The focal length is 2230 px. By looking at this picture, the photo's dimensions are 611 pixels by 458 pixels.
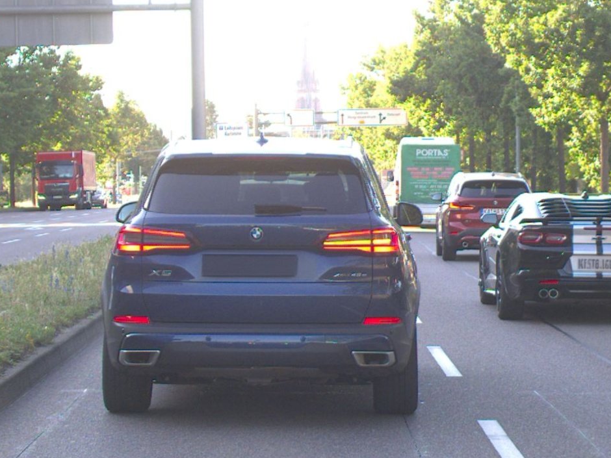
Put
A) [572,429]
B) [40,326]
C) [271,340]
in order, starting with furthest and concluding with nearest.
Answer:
[40,326], [572,429], [271,340]

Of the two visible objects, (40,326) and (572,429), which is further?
(40,326)

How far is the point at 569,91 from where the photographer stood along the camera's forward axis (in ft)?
237

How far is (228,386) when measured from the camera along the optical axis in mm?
12827

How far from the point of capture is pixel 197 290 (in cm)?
1271

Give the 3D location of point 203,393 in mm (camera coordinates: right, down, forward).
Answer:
(-614, 983, 13404)

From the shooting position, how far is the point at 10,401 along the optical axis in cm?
1366

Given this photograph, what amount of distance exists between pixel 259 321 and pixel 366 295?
2.06 feet

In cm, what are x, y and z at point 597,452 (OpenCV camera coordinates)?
(163, 124, 1243)

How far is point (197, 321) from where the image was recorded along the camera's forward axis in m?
12.7

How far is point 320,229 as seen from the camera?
12663 millimetres

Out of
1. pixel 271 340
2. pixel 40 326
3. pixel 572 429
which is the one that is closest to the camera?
pixel 271 340

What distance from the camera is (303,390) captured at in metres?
13.1

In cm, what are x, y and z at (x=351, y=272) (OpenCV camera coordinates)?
(26, 25, 1269)

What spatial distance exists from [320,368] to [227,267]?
778 millimetres

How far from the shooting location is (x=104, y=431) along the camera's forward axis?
1323cm

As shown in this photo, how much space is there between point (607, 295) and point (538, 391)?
6253mm

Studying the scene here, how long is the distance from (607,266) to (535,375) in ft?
16.3

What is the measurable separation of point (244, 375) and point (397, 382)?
898 mm

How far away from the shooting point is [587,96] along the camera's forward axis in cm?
6564

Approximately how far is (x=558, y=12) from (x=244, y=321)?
51.5 metres

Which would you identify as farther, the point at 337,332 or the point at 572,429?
the point at 572,429
